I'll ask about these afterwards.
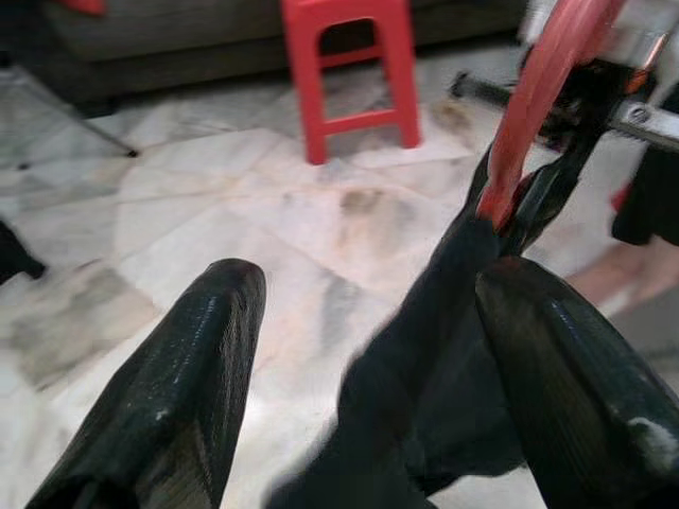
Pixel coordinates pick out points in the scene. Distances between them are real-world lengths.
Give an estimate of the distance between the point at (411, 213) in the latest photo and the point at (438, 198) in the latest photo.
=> About 8.8 centimeters.
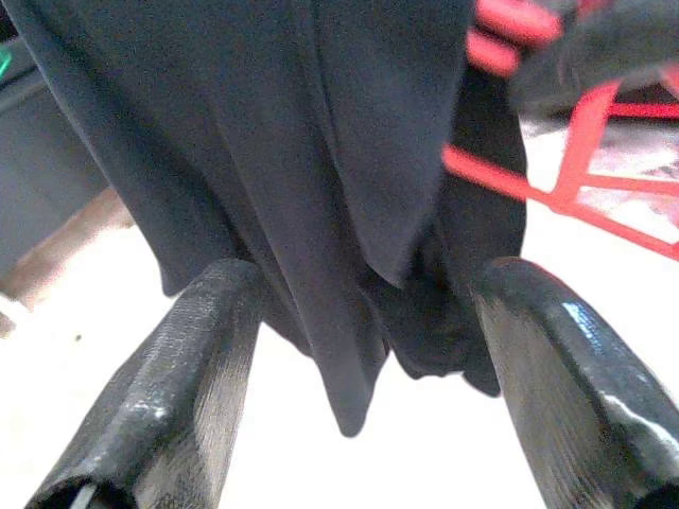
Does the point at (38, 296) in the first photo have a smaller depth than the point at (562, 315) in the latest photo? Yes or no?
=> No.
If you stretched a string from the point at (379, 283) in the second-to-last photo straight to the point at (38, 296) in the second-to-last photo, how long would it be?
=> About 86.9 centimeters.
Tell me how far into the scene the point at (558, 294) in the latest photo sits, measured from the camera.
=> About 7.4 centimeters.
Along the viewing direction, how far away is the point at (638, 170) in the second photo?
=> About 113.0 centimeters.
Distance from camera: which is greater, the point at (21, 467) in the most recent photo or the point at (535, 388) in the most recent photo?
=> The point at (21, 467) in the most recent photo.
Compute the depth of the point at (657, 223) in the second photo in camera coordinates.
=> About 100.3 centimeters.
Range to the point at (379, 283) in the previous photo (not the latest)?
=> About 100.1 centimeters.
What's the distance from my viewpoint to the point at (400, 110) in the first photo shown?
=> About 115.5 centimeters.
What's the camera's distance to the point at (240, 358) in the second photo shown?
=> About 7.6 centimeters.
